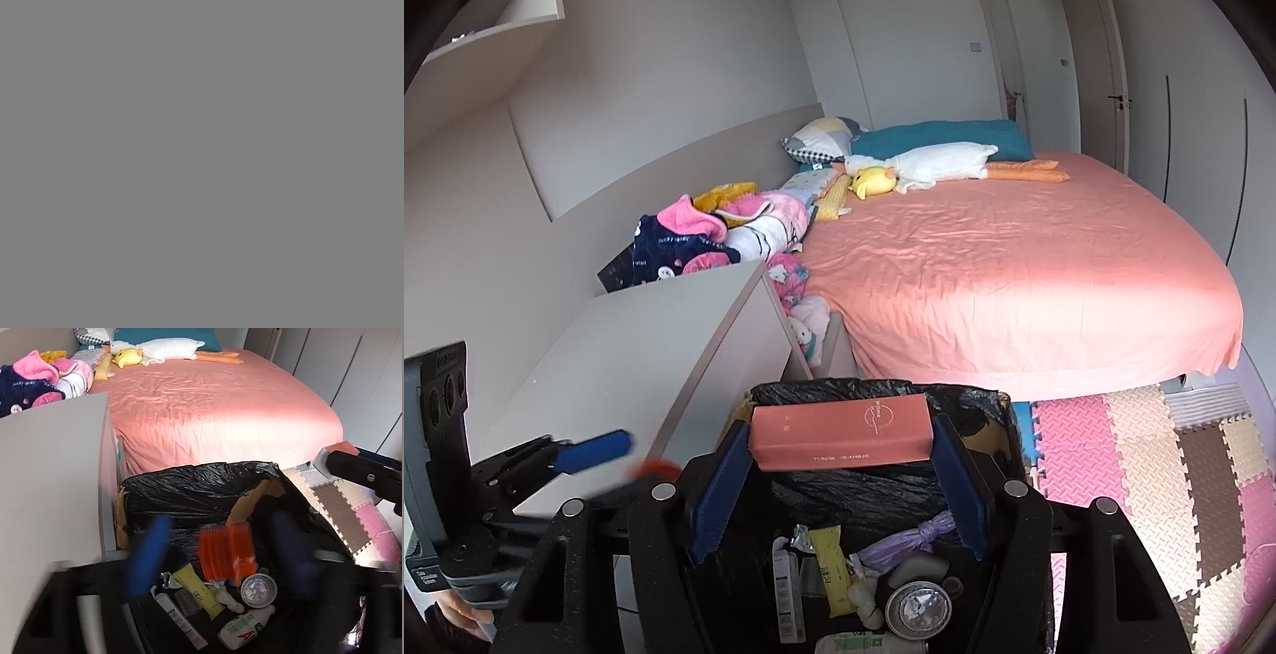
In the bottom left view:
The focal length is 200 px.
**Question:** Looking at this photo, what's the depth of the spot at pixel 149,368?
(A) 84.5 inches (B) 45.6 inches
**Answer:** (B)

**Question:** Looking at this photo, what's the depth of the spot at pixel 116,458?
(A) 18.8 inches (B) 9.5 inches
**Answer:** (A)

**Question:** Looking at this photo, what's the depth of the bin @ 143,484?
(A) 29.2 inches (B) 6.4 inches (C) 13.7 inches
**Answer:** (C)

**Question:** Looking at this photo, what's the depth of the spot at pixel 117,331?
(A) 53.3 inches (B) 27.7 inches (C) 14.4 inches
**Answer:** (A)

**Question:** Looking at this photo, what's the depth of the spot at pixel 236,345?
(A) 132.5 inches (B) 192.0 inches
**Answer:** (A)

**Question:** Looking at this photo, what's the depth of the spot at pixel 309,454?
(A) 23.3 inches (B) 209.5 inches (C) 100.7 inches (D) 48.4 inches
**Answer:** (D)

